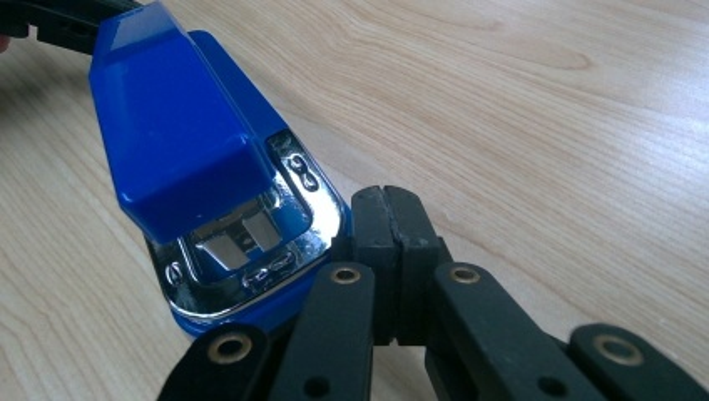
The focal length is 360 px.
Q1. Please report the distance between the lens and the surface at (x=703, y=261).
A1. 10.0 cm

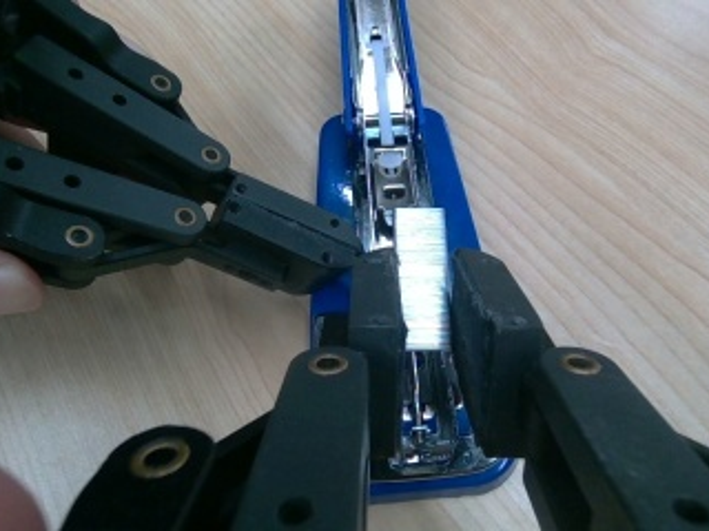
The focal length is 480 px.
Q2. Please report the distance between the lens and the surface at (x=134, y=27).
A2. 23.5 cm

